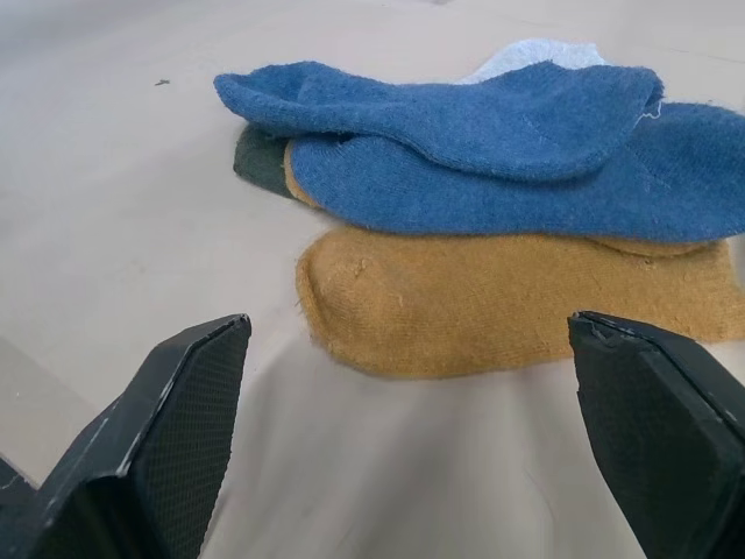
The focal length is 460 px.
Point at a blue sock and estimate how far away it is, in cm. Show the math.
Pixel: (544, 121)
Endpoints: (250, 121), (637, 121)
Size in pixels = 637 - 250 = 387 px
Physical size ~ 14.6 cm
Depth = focal length * physical size / size in pixels = 460 * 14.6 / 387 = 17.4 cm
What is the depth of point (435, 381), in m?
0.127
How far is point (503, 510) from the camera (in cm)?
10.6
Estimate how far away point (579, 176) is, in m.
0.154
